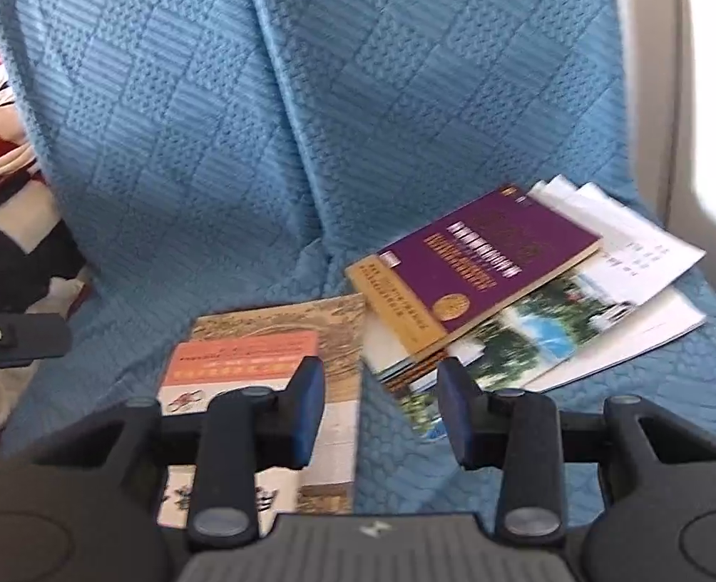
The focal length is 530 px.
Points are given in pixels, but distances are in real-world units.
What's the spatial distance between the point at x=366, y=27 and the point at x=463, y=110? 0.13 m
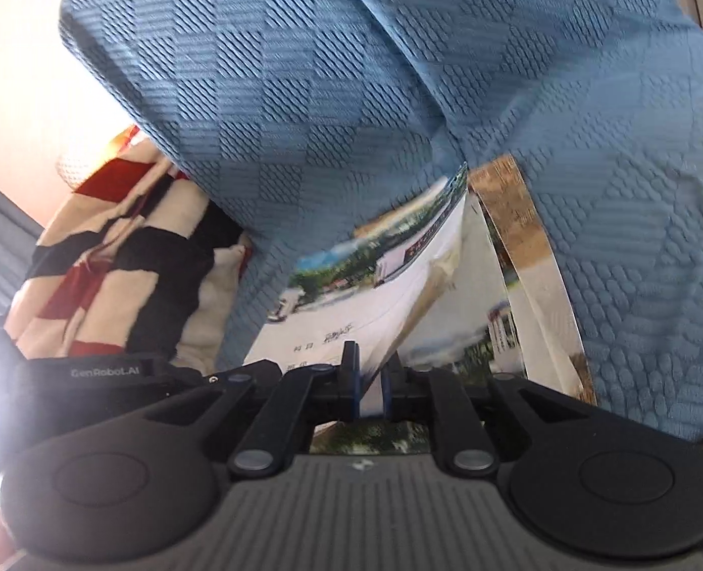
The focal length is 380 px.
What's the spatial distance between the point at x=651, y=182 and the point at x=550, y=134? 0.12 m
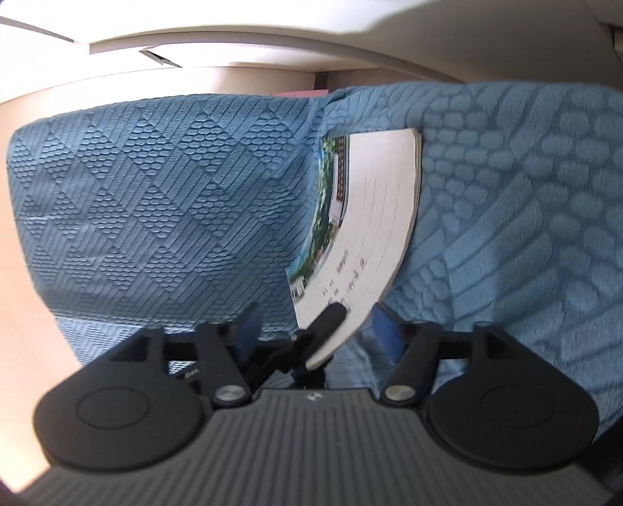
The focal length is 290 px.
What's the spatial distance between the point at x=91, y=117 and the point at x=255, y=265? 0.32 m
